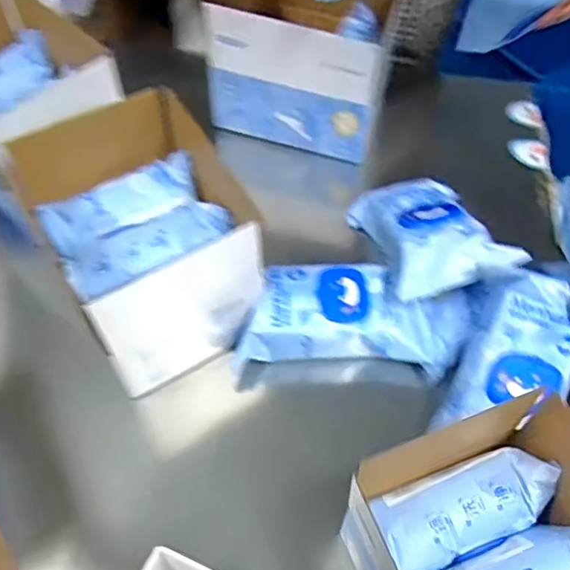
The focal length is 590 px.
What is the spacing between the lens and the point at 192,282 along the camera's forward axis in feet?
2.113

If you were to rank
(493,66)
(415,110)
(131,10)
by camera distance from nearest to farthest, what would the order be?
(415,110), (493,66), (131,10)

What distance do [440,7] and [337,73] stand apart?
0.284 m

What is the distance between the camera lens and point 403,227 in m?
0.749

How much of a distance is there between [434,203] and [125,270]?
1.319 ft

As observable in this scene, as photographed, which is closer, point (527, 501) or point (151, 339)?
point (527, 501)

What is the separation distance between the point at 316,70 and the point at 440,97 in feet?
0.996

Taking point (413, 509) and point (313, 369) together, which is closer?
point (413, 509)

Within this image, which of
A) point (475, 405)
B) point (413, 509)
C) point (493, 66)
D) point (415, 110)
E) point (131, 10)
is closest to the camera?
point (413, 509)

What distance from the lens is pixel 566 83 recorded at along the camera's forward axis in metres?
1.727

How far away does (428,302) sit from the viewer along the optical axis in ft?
2.514

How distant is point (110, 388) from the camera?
0.799 metres

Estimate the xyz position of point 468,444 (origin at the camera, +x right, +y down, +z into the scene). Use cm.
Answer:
(17.3, 15.0, 53.9)

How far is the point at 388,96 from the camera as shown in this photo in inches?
44.05

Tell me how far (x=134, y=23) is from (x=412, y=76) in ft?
2.629

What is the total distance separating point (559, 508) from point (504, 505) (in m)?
0.062

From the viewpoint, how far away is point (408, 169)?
44.38 inches

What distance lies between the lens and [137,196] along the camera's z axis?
2.520ft

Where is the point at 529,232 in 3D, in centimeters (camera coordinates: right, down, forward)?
(39.7, -8.4, 95.4)

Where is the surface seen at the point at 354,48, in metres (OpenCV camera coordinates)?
(0.093, -0.312, 0.815)

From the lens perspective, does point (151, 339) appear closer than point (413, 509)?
No

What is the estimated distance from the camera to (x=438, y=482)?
1.779ft

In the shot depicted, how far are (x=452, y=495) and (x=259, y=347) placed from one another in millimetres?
296
